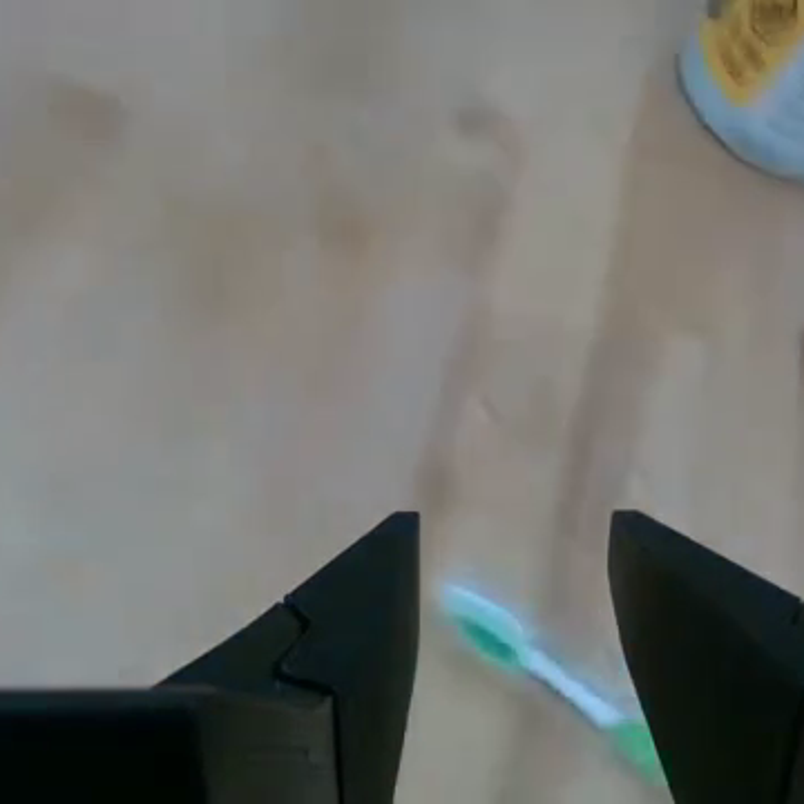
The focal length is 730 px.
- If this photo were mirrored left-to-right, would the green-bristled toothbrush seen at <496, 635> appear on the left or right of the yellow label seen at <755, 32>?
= right
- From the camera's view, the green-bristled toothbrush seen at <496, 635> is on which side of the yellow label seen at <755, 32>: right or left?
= left
